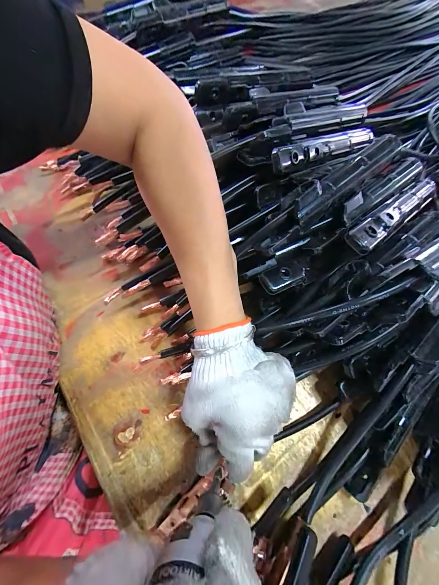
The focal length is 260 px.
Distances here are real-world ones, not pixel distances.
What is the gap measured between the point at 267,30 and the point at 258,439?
0.763 m

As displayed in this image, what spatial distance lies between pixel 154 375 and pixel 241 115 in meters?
0.316

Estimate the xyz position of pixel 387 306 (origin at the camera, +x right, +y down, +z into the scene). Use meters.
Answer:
(0.160, 0.014, 0.245)

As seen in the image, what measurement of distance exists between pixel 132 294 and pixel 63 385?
0.130 m

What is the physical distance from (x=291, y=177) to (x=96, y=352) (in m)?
0.296

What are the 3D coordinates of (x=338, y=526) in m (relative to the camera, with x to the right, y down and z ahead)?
(0.117, 0.230, 0.253)

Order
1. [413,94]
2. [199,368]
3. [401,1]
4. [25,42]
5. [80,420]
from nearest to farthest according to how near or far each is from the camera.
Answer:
[25,42] < [199,368] < [80,420] < [413,94] < [401,1]

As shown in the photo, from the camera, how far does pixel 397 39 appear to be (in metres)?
0.591

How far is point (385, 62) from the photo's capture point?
1.819ft

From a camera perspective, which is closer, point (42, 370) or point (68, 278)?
point (42, 370)

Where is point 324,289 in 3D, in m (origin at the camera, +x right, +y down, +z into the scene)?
(0.103, -0.002, 0.250)

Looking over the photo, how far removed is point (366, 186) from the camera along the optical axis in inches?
10.40

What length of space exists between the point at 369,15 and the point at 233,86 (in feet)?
1.936

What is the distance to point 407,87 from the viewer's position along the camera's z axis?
53.2cm

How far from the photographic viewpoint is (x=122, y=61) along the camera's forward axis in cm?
17.8

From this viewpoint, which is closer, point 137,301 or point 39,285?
point 39,285

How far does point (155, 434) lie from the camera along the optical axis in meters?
0.276

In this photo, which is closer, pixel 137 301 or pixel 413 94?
pixel 137 301

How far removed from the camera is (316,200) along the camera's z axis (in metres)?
0.237

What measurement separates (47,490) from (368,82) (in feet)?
2.847

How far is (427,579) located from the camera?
24.0 centimetres

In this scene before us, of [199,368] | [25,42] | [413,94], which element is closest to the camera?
[25,42]

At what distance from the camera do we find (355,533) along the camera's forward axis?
252 mm
